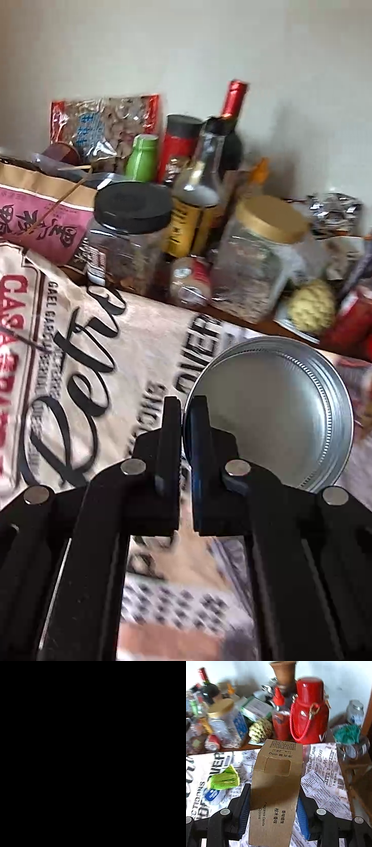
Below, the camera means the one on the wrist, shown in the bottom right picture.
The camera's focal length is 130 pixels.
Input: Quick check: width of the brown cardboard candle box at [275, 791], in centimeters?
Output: 3.8
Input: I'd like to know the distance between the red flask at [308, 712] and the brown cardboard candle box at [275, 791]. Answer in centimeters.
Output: 24.8
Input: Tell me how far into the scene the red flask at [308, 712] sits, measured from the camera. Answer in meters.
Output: 0.288
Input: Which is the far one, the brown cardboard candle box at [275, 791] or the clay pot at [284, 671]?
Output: clay pot
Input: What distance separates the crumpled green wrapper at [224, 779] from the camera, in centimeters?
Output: 32.7
